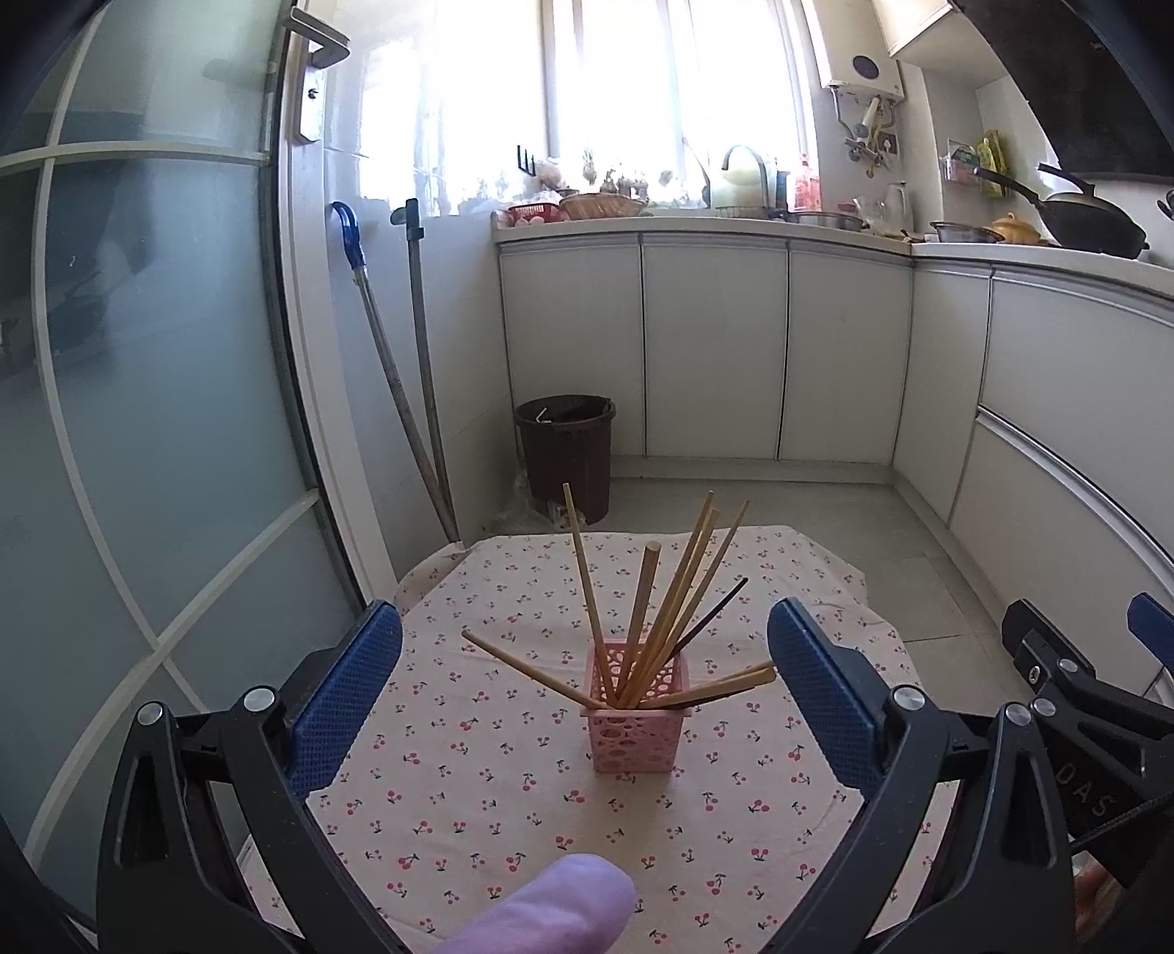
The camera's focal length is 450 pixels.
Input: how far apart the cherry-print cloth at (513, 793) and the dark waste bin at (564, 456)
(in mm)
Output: 836 mm
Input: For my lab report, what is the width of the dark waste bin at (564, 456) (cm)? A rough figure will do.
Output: 22 cm
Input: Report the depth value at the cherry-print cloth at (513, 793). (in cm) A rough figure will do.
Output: 31 cm
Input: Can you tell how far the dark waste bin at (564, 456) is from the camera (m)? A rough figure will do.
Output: 1.08 m
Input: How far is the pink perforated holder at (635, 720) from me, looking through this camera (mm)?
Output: 288 mm
